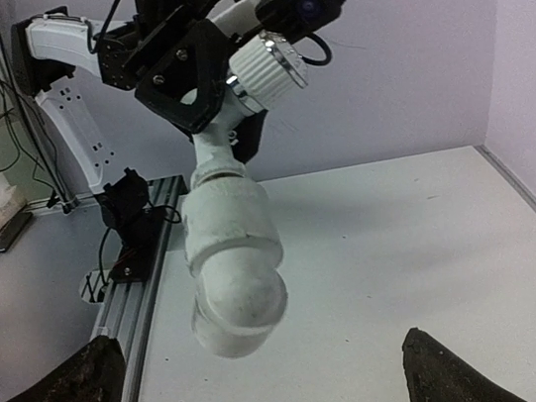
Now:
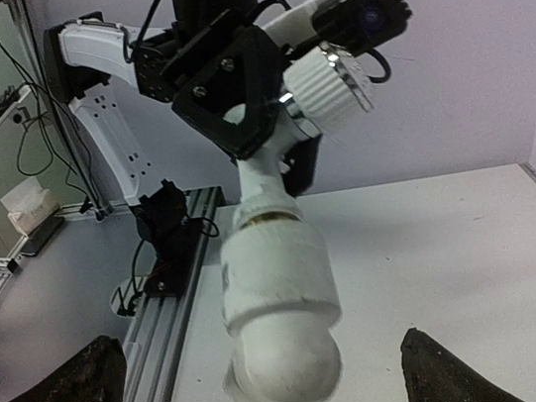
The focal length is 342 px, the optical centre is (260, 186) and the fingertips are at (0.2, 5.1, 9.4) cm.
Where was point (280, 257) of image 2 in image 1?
[228, 205]
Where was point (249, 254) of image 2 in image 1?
[202, 204]
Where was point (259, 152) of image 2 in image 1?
[210, 127]
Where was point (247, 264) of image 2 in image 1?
[201, 213]
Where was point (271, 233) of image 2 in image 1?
[220, 187]
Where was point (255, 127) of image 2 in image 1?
[205, 105]
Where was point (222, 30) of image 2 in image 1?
[176, 24]
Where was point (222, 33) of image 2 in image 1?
[177, 26]
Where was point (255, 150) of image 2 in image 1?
[205, 125]
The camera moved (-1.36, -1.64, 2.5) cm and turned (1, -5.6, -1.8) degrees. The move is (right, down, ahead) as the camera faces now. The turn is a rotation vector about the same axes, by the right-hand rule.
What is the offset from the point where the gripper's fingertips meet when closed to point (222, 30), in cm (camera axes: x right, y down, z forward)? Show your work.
Same point in image 1: (176, 24)
Lens distortion: too large to triangulate
Depth ≈ 18.4 cm
Right of the camera ≈ -2.2 cm
Down from the camera ≈ -9.1 cm
Offset = (right, down, depth) − fingertips = (-2.2, -9.1, 18.4) − (0.2, 5.1, 9.4) = (-2.4, -14.2, 9.0) cm
Between the fingers? no
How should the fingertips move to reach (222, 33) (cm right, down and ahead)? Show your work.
Same point in image 1: (177, 26)
Lens distortion: too large to triangulate
Depth ≈ 18.5 cm
Right of the camera ≈ -2.2 cm
Down from the camera ≈ -9.0 cm
Offset = (right, down, depth) − fingertips = (-2.2, -9.0, 18.5) − (0.2, 5.1, 9.4) = (-2.4, -14.1, 9.1) cm
Between the fingers? no
